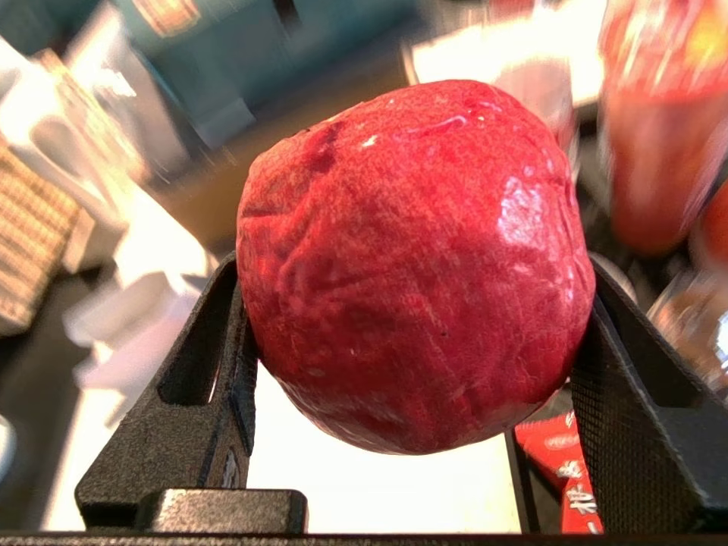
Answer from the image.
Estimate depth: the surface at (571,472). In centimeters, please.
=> 30.0 cm
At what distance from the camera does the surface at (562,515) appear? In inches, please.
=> 12.0 in
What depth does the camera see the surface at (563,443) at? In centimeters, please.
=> 31.1 cm
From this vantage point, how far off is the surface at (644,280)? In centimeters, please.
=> 39.3 cm
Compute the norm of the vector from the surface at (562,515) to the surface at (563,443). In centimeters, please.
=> 4.5 cm
